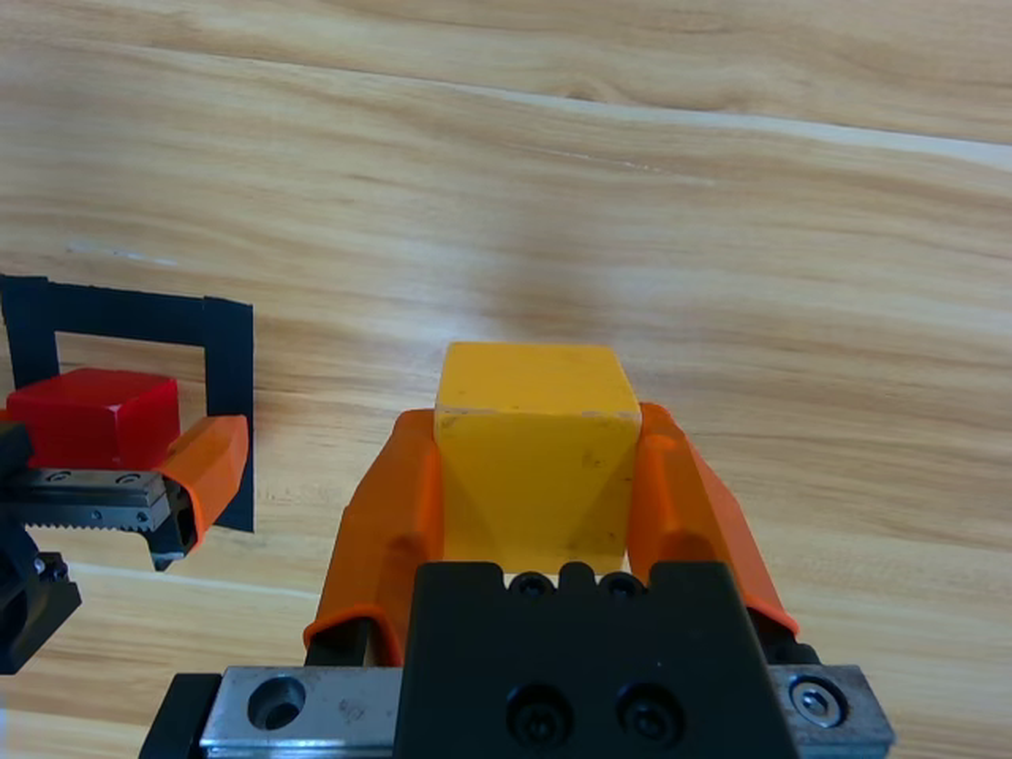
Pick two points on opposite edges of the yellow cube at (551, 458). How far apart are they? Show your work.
Actual size ≈ 3.9 cm
Edge pixels: (441, 456), (632, 460)
Size in the image = √((632 − 441)² + (460 − 456)²) = 191 px
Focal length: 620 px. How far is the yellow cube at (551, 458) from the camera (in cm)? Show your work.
Depth = focal length × actual size ÷ size in the image = 620 × 3.9 ÷ 191 = 12.7 cm
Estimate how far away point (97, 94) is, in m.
0.222
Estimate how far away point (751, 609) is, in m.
0.089
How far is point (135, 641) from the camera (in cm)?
29.5
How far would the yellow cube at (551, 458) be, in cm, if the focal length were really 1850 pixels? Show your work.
Depth = focal length × actual size ÷ size in the image = 1850 × 3.9 ÷ 191 = 37.8 cm
